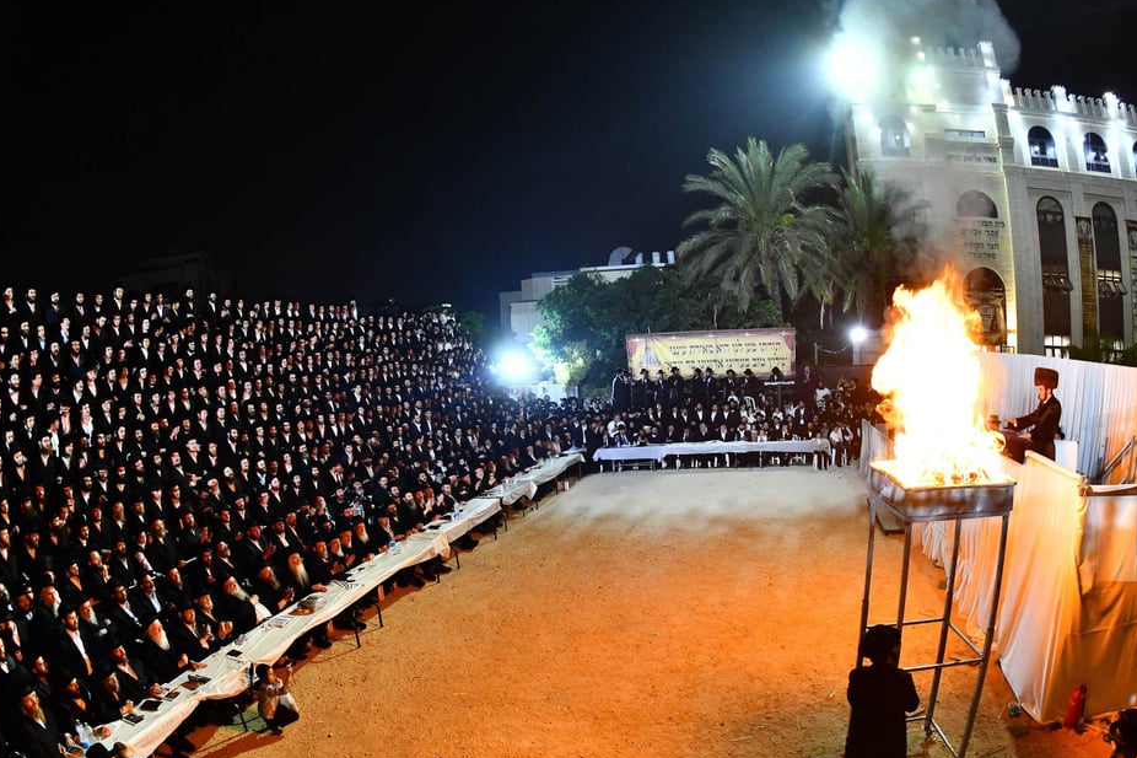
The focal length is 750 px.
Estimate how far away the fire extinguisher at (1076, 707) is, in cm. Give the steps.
Endpoints: (1083, 684), (1068, 730)
Actual size ≈ 42.4 cm
Apparent size = √((1083 − 1068)² + (730 − 684)²) = 48 px
Distance = focal length × actual size / apparent size = 750 × 42.4 / 48 = 662.5 cm
